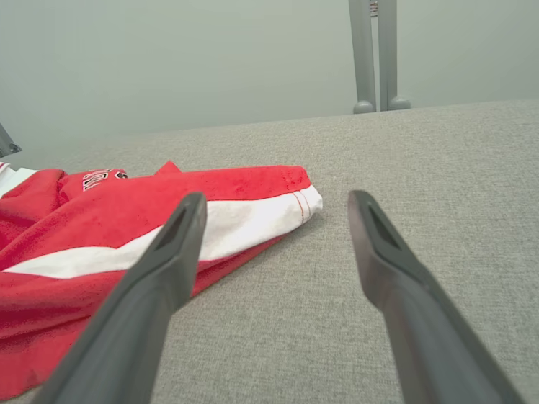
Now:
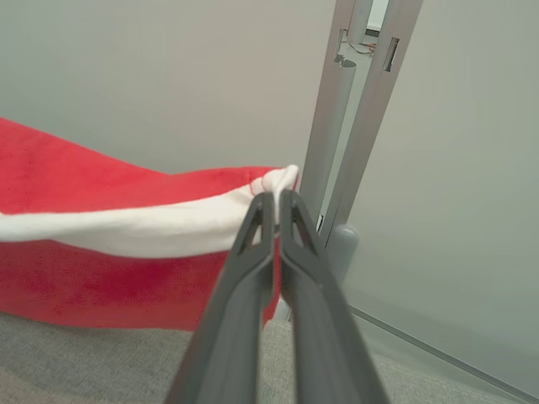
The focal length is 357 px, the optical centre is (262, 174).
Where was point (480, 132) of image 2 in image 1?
out of view
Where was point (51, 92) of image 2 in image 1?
[167, 83]
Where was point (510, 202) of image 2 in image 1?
[503, 25]
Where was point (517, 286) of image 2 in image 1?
[536, 89]
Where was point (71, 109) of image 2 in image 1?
[183, 90]
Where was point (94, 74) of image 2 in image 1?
[196, 56]
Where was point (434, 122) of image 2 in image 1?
out of view
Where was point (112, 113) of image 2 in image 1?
[213, 80]
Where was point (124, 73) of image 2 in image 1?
[216, 46]
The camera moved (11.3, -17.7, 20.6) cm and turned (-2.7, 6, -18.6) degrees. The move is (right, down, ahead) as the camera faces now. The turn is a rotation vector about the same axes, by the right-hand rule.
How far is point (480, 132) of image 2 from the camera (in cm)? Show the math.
In image 1: out of view, so can't triangulate
Depth by eye ≈ 37.8 cm
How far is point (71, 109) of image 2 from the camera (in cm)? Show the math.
In image 1: (183, 90)
Lens distortion: small
With the camera's turn undone = (183, 90) rotated by (2.7, -6, 18.6) degrees = (177, 42)
Shift in x = 177 - 71 = 106 px
Pixels from centre = 177 - 262 = -85 px
Depth = (focal length * move right - pixels from centre * move ahead) / shift = (357 * 11.3 - (-85) * 20.6) / 106 = (4034.1 - (-1751)) / 106 = 5785.1 / 106 = 54.6 cm
